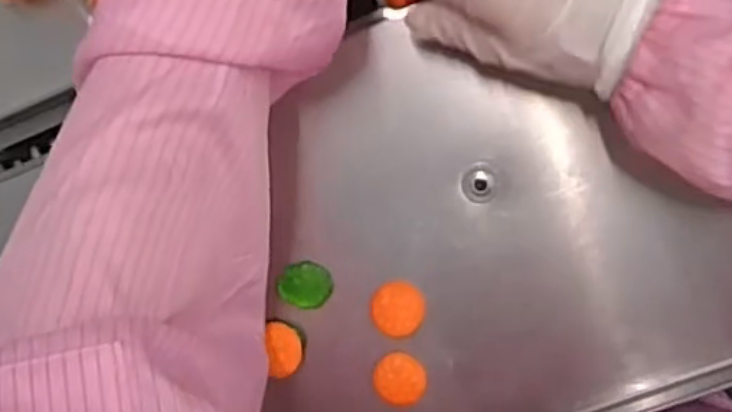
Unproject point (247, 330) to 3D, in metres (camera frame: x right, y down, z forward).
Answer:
(-0.056, 0.058, 0.390)

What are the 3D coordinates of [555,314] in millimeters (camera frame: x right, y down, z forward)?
(99, 57, 427)

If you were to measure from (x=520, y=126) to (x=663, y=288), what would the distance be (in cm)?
11.1

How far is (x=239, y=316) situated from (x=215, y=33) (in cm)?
13.3

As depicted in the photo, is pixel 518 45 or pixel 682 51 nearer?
pixel 682 51

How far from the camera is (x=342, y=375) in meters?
0.45

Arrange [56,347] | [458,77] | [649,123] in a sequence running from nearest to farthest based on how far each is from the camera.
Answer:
[56,347], [649,123], [458,77]

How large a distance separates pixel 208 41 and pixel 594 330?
0.801ft

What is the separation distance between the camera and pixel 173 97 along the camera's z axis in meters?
0.32

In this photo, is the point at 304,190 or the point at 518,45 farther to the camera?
the point at 304,190

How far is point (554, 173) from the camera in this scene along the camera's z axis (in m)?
0.42

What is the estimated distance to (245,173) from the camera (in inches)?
13.83

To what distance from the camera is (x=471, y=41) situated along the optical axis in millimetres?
373

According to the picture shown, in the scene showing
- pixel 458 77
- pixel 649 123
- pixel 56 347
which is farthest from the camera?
pixel 458 77

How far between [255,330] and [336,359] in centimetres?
6.8

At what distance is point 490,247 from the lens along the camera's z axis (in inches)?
16.79

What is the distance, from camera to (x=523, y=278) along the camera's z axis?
42.7cm

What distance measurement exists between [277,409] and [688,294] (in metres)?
0.23

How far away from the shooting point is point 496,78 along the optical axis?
413mm

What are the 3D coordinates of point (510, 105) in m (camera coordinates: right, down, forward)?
(0.074, -0.051, 0.414)

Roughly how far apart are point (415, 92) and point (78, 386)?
0.719 feet

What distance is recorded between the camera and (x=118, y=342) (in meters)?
0.29

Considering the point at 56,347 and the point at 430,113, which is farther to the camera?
the point at 430,113
